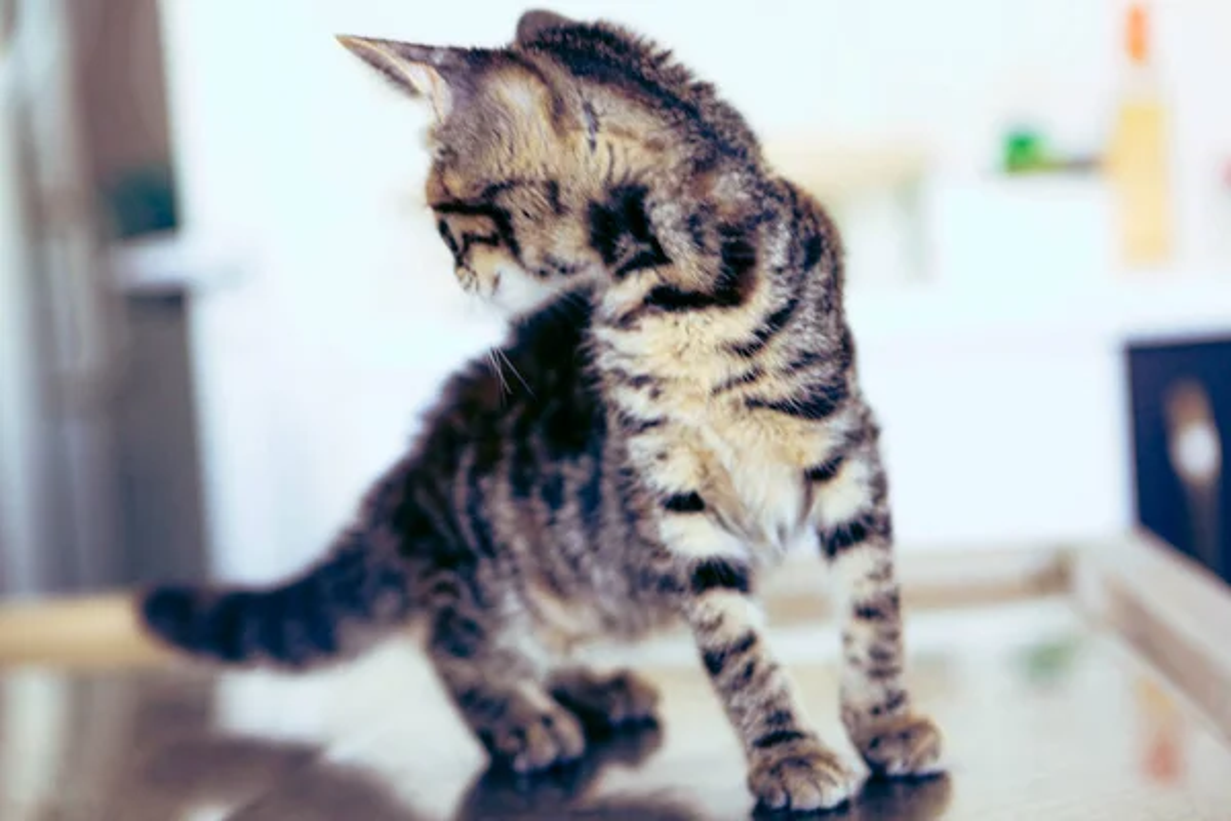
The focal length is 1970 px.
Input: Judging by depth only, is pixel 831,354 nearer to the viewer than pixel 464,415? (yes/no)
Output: Yes.
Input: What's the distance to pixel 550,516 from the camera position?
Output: 25.8 inches.
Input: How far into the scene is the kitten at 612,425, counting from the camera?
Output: 23.9 inches.
